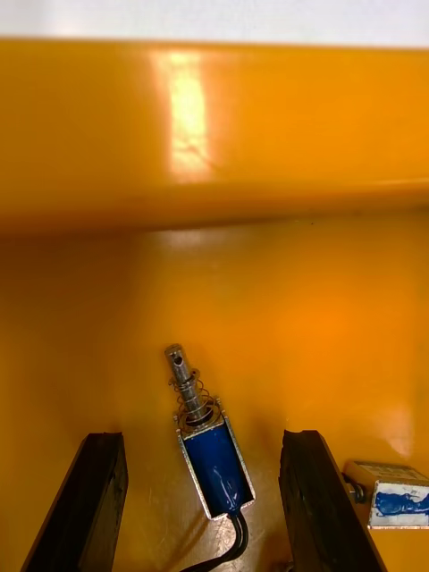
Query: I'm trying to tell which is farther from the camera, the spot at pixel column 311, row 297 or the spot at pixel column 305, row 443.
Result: The spot at pixel column 311, row 297.
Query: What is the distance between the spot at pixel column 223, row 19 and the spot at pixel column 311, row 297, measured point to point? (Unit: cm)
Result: 8.5 centimetres.
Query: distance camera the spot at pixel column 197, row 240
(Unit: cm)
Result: 10.3 centimetres.
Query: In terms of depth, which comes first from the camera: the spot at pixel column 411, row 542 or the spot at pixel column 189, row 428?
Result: The spot at pixel column 189, row 428.
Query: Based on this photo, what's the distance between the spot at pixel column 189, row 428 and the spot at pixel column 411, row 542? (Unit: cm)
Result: 11.4 centimetres.
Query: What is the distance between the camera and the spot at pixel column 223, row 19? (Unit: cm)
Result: 9.6 centimetres.
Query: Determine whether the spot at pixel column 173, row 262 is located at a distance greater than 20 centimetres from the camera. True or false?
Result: False.
